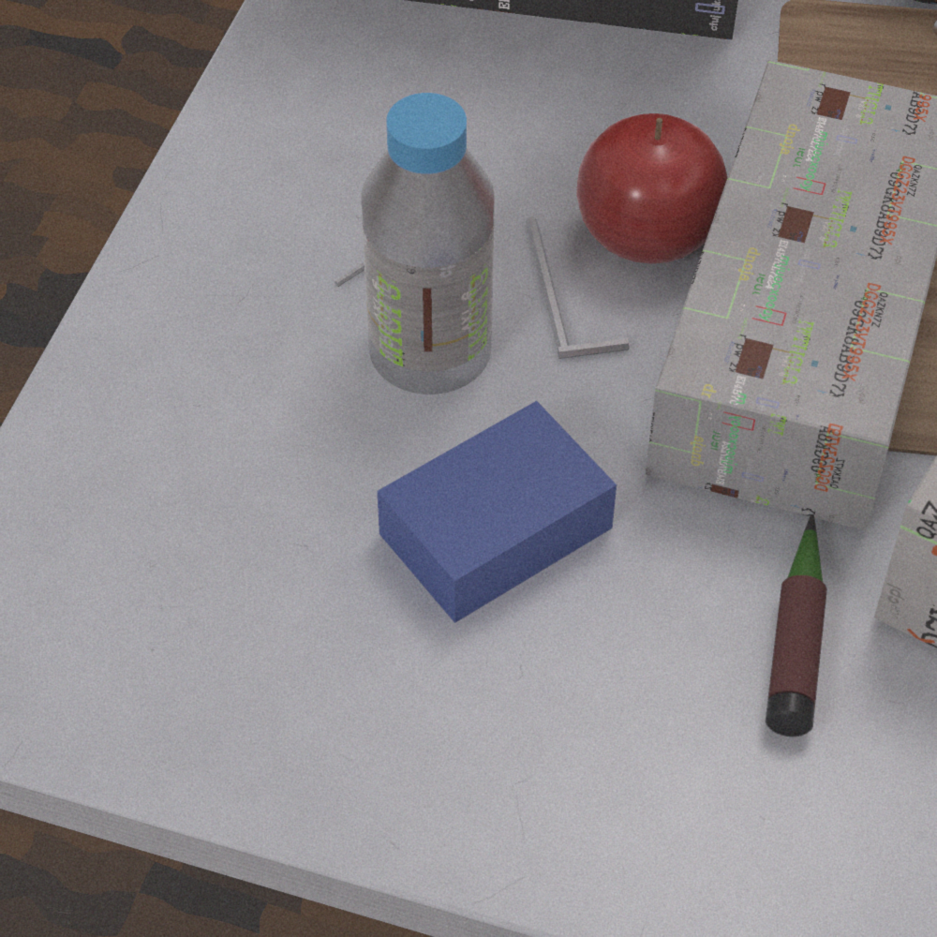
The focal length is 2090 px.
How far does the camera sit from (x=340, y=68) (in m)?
0.99

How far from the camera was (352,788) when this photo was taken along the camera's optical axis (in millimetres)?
756

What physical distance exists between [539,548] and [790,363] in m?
0.12

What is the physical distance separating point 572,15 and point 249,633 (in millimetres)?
373

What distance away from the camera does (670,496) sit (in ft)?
2.74

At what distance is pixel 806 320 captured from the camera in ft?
2.67

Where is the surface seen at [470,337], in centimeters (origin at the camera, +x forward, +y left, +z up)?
(84.8, -0.1, 5.3)

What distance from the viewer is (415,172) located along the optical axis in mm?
783

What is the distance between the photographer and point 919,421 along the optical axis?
2.811 ft

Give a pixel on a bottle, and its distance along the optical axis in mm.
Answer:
(428, 250), 798 mm

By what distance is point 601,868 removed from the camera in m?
0.74

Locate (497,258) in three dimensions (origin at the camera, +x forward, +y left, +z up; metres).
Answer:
(0.913, -0.012, 0.092)

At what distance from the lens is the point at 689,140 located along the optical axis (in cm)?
87.6

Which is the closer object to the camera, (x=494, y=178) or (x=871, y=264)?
(x=871, y=264)

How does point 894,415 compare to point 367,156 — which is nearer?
point 894,415

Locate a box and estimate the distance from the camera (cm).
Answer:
[805,300], 82.1 cm

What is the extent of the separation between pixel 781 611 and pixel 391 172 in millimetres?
222

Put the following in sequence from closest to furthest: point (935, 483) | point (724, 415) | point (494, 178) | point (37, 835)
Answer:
point (935, 483), point (724, 415), point (494, 178), point (37, 835)

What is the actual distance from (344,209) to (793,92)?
0.665ft
